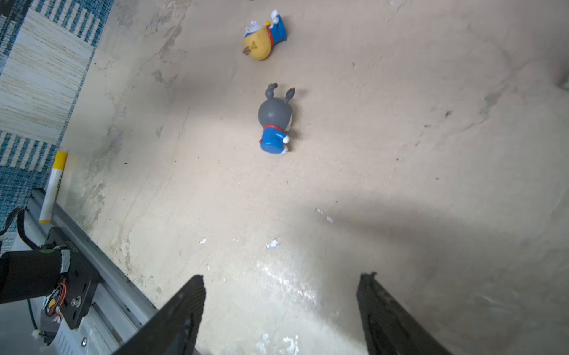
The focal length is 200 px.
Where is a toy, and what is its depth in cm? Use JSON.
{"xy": [261, 36], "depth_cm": 18.8}
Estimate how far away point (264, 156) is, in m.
0.19
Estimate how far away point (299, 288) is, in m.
0.15
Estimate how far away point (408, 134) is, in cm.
13.7
